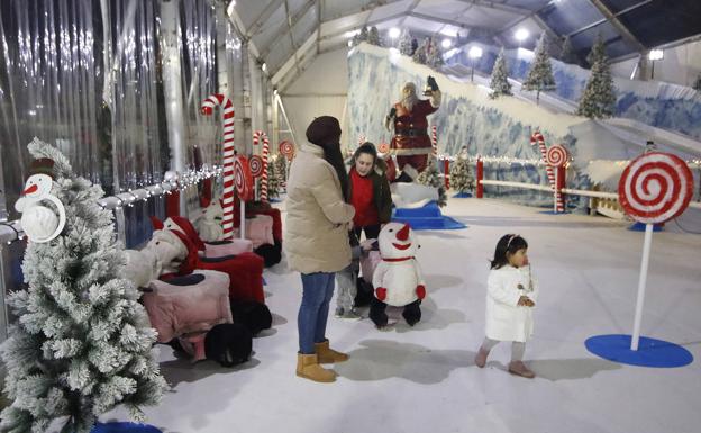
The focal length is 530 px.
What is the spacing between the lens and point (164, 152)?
5.23 meters

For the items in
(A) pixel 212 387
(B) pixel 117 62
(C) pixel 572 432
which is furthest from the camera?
(B) pixel 117 62

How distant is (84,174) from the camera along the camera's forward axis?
329 cm

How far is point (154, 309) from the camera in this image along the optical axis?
2770mm

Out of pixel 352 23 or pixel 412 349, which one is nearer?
pixel 412 349

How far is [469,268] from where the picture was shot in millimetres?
5316

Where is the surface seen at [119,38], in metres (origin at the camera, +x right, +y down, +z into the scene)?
(-1.70, -1.30, 3.93)

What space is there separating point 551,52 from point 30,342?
729 inches

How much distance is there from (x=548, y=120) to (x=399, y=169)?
14.2 ft

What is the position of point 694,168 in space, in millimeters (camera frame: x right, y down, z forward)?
(4870, -683, 7566)

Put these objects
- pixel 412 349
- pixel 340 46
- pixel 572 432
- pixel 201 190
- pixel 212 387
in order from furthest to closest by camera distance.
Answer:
pixel 340 46 > pixel 201 190 > pixel 412 349 > pixel 212 387 > pixel 572 432

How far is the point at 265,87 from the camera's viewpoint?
16484mm

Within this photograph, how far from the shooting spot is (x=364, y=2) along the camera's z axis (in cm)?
1596

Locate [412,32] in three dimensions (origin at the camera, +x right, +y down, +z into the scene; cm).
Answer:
(253, -749, 2173)

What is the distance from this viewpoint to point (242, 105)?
10.8 metres

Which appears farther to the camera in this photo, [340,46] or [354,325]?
[340,46]

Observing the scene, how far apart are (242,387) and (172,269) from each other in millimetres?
948

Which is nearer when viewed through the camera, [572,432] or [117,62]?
[572,432]

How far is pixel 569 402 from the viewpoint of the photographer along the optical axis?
103 inches

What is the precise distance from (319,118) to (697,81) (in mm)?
11298

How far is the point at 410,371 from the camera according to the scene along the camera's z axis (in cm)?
295

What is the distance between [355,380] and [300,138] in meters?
20.4

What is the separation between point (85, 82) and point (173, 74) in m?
1.91
